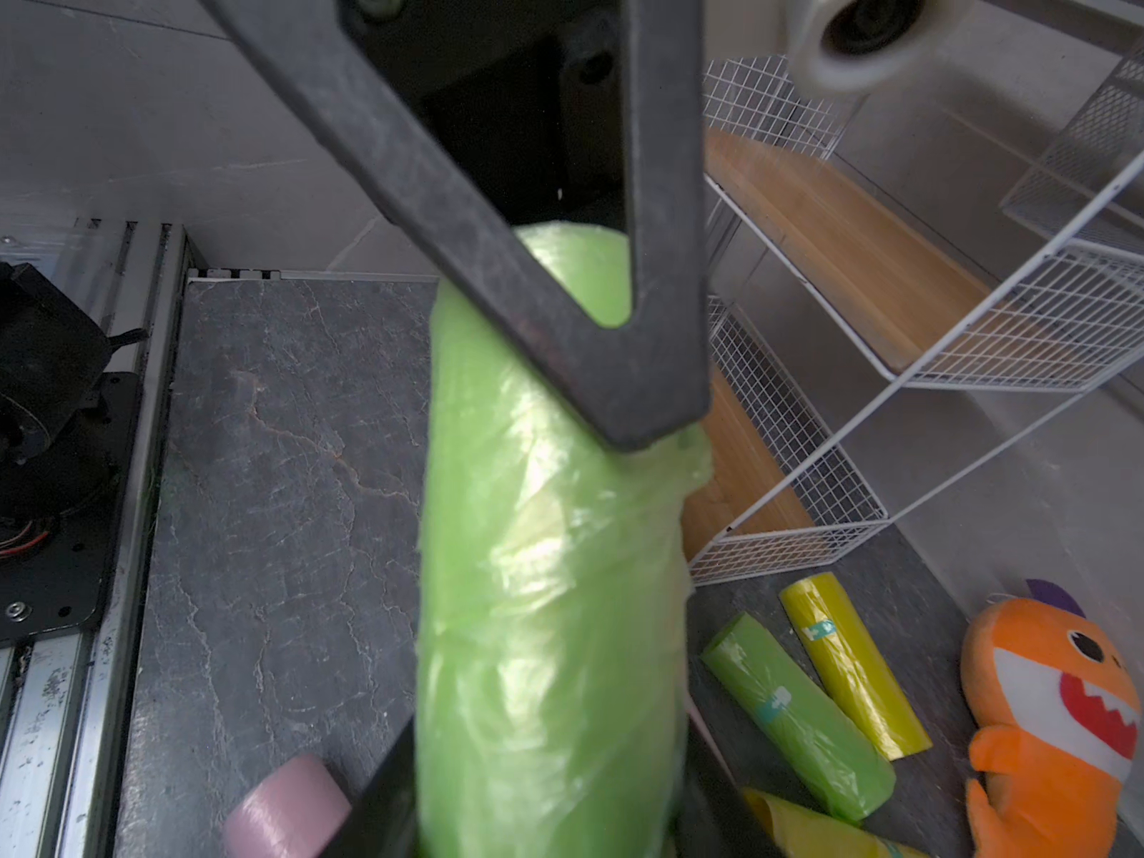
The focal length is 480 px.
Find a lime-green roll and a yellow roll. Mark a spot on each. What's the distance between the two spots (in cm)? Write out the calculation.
Lime-green roll: pixel (842, 770), depth ≈ 32.7 cm
Yellow roll: pixel (856, 677), depth ≈ 37.8 cm
Difference across the image ≈ 5.4 cm
Depth difference = 37.8 − 32.7 = 5.1 cm
Distance = √(difference across the image² + depth difference²) = √(5.4² + 5.1²) = 7.4 cm
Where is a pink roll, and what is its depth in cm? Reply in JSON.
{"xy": [284, 820], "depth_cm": 22.7}
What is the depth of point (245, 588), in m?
0.324
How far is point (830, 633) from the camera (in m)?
0.394
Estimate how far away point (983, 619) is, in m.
0.415
